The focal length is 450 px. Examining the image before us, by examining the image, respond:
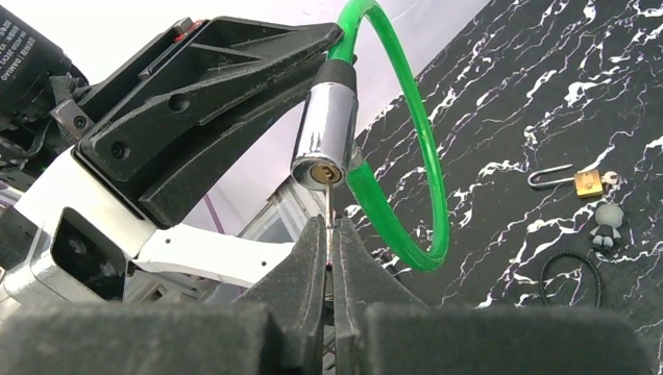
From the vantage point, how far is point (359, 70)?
2.547ft

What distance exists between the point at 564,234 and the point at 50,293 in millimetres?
493

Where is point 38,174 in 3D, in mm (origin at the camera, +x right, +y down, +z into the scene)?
(-189, -9, 291)

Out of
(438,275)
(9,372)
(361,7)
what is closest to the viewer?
(9,372)

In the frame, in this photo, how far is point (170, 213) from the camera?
218 mm

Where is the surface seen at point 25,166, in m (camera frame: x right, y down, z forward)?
(-0.198, -0.014, 0.292)

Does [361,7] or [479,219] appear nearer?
[361,7]

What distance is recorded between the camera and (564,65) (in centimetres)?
60.8

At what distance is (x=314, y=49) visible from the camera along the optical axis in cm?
20.0

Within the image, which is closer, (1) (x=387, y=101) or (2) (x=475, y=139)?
(2) (x=475, y=139)

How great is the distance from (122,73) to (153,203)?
2.64 inches

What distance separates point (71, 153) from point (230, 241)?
0.341 meters

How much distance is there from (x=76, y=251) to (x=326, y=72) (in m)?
0.130

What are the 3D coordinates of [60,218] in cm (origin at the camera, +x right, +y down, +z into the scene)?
(-11.6, 1.3, 19.4)

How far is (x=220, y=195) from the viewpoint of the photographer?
0.822m

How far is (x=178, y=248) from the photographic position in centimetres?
53.1

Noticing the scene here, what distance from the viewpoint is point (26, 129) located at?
0.273m

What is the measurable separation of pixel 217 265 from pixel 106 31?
0.355m

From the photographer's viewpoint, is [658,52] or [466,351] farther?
[658,52]

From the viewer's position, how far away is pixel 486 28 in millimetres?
732

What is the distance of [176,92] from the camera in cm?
20.0

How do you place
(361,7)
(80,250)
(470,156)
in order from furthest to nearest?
1. (470,156)
2. (361,7)
3. (80,250)

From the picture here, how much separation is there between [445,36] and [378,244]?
1.267 ft
